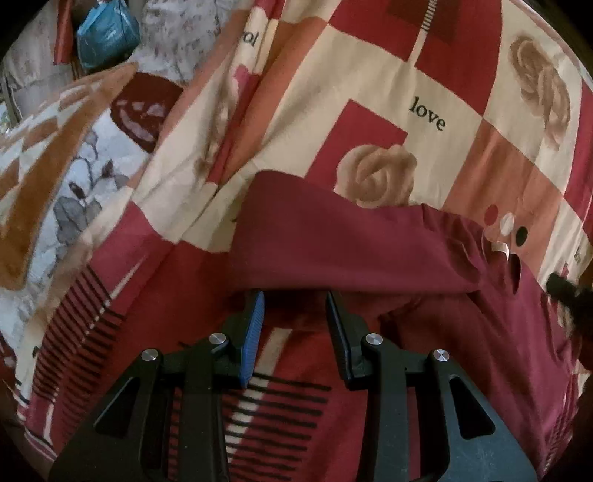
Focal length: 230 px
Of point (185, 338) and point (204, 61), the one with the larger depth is point (204, 61).
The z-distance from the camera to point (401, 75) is nine inches.
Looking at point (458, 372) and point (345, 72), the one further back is point (345, 72).
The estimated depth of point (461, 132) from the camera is nine inches.
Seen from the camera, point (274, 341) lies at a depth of six inches.
